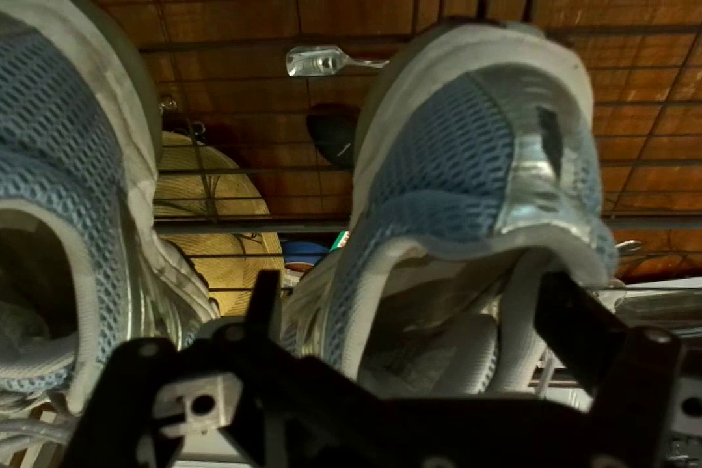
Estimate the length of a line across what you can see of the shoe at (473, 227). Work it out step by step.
Real size ≈ 12.6 cm
Endpoints: (427, 352), (544, 39)
Apparent size = sqrt((544 - 427)^2 + (352 - 39)^2) = 334 px
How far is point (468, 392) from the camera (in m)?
0.17
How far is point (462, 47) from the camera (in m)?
0.16
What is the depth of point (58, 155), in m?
0.14
